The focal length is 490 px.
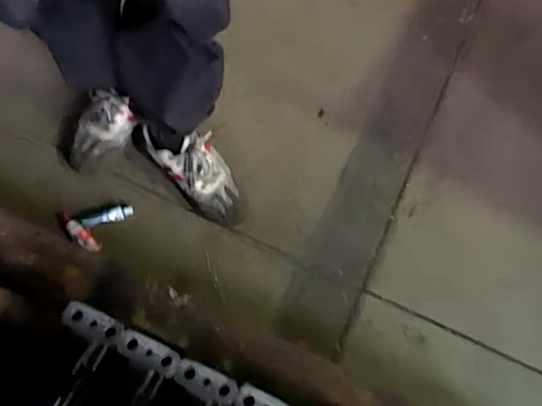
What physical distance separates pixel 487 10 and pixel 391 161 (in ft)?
1.535

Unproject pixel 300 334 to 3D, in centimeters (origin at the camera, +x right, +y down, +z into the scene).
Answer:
(4.7, 21.3, 78.9)

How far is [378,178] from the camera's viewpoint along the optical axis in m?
0.913

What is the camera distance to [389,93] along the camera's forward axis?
981 millimetres

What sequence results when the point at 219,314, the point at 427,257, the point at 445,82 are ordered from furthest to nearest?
the point at 445,82
the point at 427,257
the point at 219,314

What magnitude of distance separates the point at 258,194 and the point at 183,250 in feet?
0.542

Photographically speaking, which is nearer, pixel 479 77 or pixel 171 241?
pixel 171 241

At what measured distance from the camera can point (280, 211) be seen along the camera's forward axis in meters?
0.874

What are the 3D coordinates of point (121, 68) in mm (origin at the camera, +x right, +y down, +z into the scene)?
(-203, -182, 658)

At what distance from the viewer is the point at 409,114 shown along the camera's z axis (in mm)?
962

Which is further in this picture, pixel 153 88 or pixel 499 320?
pixel 499 320

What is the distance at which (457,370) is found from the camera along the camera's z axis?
80.6 cm

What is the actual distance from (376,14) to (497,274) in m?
0.586

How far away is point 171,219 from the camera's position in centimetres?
86.1

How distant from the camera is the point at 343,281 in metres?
0.844

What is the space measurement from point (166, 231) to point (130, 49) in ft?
1.071

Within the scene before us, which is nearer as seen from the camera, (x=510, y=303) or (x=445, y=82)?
(x=510, y=303)

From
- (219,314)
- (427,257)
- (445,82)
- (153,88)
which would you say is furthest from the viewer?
(445,82)

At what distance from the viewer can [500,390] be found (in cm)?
80.0

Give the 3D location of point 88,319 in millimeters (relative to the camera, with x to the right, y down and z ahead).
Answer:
(-231, 147, 615)

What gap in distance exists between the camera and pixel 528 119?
3.300 ft

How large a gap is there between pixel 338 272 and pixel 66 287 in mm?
436

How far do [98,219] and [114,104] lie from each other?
197 millimetres
